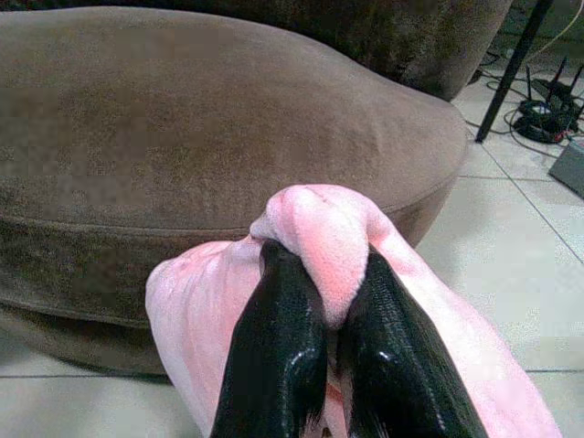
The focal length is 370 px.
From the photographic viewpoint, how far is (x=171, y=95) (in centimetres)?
32.5

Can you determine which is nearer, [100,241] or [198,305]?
[198,305]

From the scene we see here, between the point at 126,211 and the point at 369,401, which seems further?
the point at 126,211

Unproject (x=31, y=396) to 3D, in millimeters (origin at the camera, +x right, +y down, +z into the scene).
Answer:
(-362, 246, 514)

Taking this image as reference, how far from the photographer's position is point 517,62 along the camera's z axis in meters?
1.017

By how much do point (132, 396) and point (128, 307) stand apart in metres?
0.269

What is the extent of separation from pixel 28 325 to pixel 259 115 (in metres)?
0.353

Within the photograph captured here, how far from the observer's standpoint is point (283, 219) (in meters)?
0.079

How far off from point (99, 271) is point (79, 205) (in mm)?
60

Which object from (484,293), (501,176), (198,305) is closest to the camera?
(198,305)

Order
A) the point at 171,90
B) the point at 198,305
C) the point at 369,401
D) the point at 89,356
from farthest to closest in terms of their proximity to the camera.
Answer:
the point at 89,356 → the point at 171,90 → the point at 198,305 → the point at 369,401

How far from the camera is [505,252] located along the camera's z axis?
0.833 meters

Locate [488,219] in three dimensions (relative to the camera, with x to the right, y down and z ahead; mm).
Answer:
(487, 0, 915)

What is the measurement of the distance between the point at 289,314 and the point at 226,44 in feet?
1.443

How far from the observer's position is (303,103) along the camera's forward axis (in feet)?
1.165

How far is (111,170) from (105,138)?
0.030 meters

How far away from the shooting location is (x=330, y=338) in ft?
0.235

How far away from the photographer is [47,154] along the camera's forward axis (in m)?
0.275

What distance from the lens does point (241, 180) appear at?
0.293 m

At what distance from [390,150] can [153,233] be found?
9.01 inches

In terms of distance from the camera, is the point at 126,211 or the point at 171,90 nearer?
the point at 126,211

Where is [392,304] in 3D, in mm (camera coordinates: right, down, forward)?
(18, 15, 66)

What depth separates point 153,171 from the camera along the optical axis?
0.281 metres
